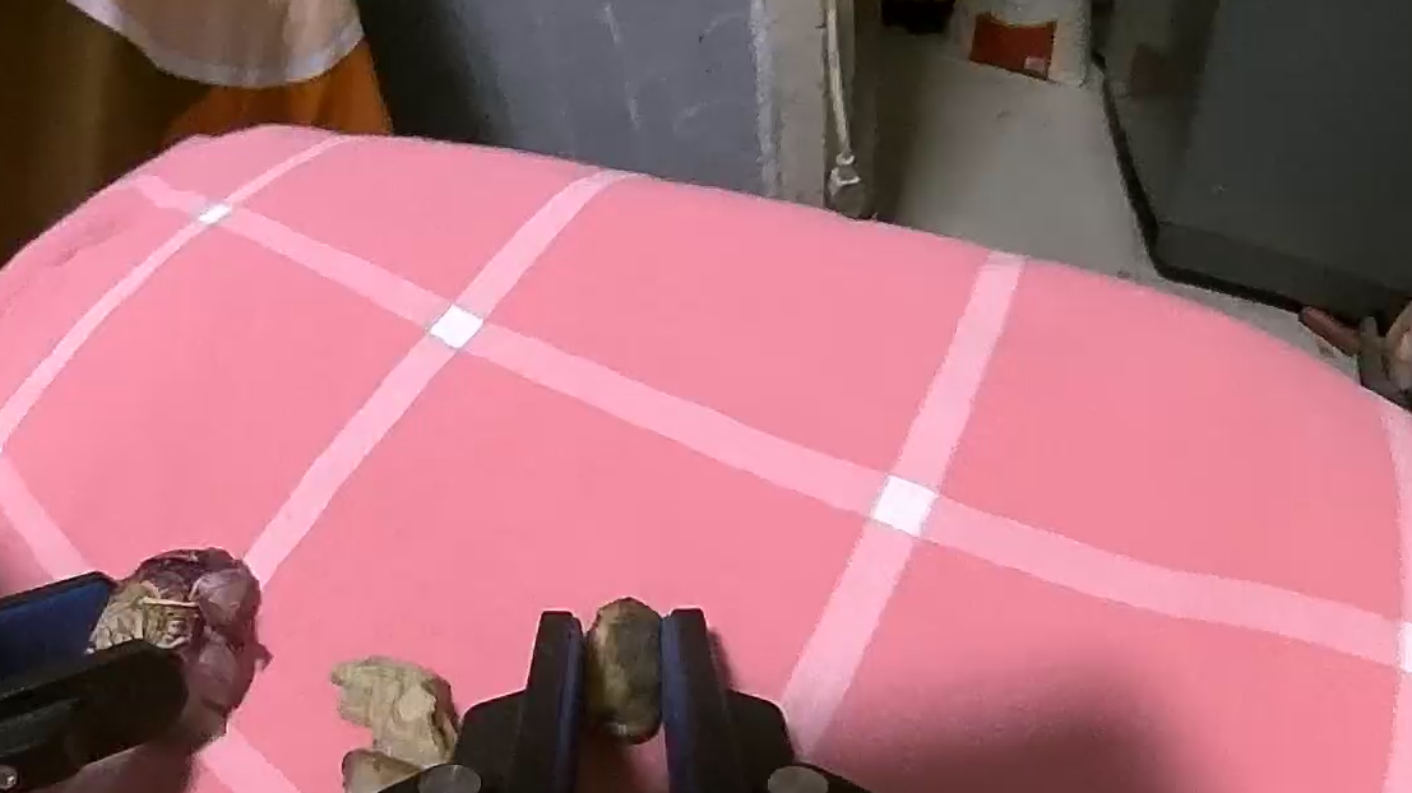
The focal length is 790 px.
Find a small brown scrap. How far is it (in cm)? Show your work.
Position in the image: (624, 664)
Endpoints: (622, 745), (624, 598)
Size in pixels = √((624 - 622)² + (745 - 598)²) = 147 px
Physical size ≈ 2.3 cm
Depth = focal length × physical size / size in pixels = 790 × 2.3 / 147 = 12.4 cm
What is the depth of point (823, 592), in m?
0.13
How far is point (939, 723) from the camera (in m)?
0.11
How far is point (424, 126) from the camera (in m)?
0.62
